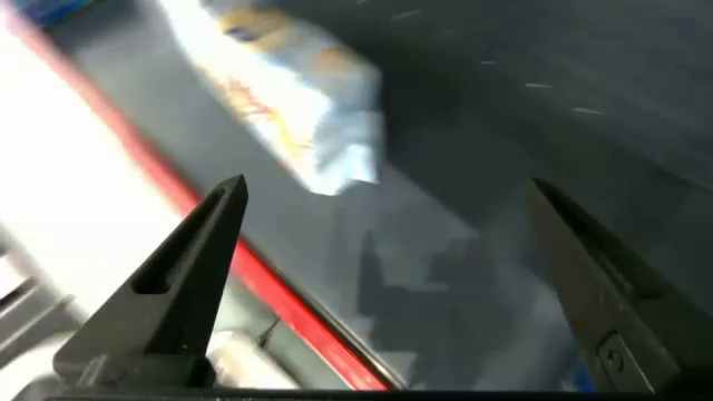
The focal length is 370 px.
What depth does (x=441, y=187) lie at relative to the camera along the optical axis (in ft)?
1.072

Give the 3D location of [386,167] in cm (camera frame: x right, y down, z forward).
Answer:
(2.7, -3.0, 33.9)

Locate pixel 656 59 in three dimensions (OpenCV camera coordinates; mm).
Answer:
(223, -105, 273)

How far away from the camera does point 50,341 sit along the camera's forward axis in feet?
1.297

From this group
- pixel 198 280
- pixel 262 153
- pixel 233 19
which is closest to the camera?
pixel 198 280

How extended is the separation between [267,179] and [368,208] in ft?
0.320

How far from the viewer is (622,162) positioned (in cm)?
32.8

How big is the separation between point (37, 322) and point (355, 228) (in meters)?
0.384

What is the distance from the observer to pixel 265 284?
0.304 m

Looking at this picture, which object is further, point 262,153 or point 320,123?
point 262,153

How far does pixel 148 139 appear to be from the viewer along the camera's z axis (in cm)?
37.2

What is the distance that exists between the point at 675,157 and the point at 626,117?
51mm

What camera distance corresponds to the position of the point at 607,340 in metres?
0.081

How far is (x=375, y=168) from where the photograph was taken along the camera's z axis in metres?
0.339

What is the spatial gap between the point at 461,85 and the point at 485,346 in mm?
249

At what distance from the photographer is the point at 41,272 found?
42.6cm

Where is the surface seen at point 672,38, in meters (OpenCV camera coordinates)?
(0.224, -0.115, 0.261)

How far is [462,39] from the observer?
1.248ft

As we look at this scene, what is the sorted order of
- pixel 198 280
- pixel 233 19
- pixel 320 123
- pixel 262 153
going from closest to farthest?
1. pixel 198 280
2. pixel 320 123
3. pixel 233 19
4. pixel 262 153

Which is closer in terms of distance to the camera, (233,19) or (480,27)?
(233,19)

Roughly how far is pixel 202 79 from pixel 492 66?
1.016ft

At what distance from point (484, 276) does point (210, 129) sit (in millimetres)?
293

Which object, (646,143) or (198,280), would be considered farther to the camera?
(646,143)
